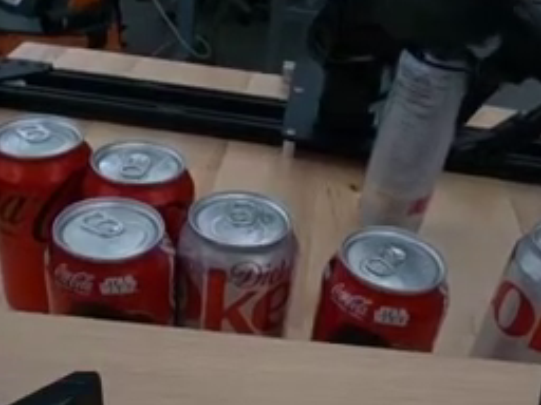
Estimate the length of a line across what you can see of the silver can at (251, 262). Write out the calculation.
Physical span: about 5.8 cm
Endpoints: (181, 256), (295, 267)
Apparent span = sqrt((295 - 181)^2 + (267 - 256)^2) = 115 px
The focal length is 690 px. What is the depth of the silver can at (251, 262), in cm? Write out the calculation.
Distance from the camera = focal length * physical span / apparent span = 690 * 5.8 / 115 = 34.8 cm
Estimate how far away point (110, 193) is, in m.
0.375
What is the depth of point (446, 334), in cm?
49.1
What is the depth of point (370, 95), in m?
0.657
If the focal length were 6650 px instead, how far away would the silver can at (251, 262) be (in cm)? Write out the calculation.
Distance from the camera = focal length * physical span / apparent span = 6650 * 5.8 / 115 = 335.4 cm
